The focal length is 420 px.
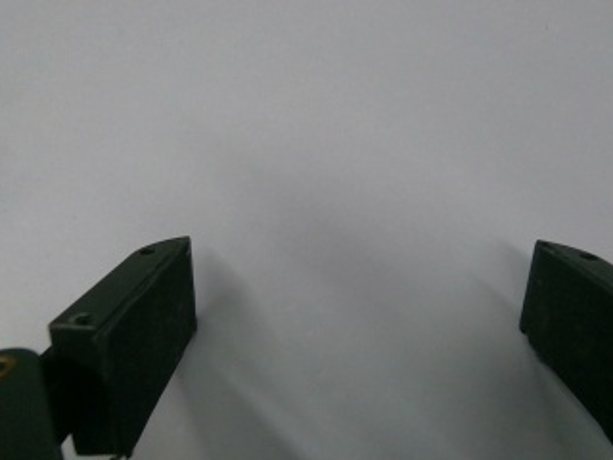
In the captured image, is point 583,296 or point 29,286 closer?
point 583,296

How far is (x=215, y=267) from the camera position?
0.11m

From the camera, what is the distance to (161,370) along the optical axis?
0.243 feet

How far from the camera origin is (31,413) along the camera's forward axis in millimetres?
48

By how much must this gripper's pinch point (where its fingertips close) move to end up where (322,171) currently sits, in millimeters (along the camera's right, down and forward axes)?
(-7, -24, 10)

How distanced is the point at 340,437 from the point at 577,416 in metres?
0.05

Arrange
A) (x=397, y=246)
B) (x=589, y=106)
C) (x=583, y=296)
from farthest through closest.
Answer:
(x=589, y=106) → (x=397, y=246) → (x=583, y=296)

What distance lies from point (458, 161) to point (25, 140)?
0.13 meters

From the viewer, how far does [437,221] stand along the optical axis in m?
0.11

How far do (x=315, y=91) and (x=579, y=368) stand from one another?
0.11 metres

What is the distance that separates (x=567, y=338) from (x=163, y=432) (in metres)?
0.08

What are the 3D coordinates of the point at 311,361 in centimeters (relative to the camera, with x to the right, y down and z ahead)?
(0.1, 3.0, 9.6)

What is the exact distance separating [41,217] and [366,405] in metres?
0.10

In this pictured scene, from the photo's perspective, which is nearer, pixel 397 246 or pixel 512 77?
pixel 397 246

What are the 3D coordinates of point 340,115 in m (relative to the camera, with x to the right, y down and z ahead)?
(0.011, -0.036, 0.132)

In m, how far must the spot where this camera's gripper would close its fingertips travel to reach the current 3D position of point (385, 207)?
0.02

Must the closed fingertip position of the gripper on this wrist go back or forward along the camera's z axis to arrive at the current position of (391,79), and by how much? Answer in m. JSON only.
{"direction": "forward", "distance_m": 0.028}

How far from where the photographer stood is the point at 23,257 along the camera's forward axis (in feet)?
0.36

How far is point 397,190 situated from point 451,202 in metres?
0.01

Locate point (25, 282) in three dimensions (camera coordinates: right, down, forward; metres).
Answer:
(-0.071, 0.013, 0.107)

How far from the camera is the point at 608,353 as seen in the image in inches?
2.53

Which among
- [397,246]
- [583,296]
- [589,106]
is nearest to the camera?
[583,296]

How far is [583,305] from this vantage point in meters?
0.07

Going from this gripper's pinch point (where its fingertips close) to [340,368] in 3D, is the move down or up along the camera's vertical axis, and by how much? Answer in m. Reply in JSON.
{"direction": "down", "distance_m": 0.025}

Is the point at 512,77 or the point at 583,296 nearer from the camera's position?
the point at 583,296

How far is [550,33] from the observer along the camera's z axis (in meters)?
0.15

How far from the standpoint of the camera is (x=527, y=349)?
9.6cm
